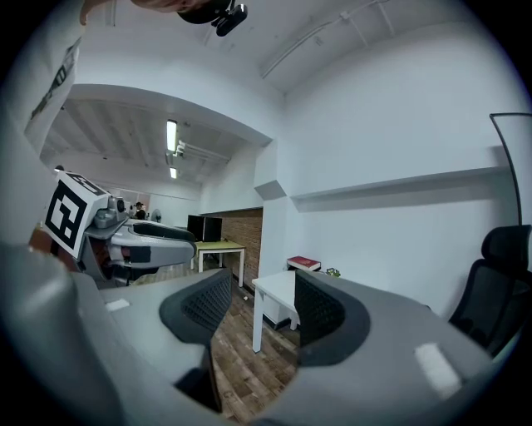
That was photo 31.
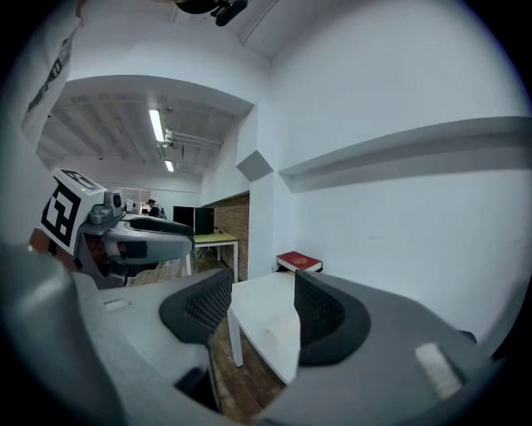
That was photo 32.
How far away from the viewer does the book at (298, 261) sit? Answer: 75 cm.
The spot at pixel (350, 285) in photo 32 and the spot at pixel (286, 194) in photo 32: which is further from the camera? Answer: The spot at pixel (286, 194) in photo 32.
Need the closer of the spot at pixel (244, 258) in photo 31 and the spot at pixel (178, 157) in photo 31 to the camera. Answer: The spot at pixel (244, 258) in photo 31.
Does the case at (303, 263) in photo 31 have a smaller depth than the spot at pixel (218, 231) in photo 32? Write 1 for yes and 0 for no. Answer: 1
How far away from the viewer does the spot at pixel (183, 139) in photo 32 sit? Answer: 228 cm.
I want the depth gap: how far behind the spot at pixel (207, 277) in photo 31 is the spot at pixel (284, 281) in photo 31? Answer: 79 cm.
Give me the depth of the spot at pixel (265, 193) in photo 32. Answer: 97 cm.
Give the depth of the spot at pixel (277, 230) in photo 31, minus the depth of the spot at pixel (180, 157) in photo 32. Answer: -208 cm.
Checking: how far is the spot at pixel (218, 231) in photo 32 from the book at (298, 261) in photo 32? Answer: 201 cm.
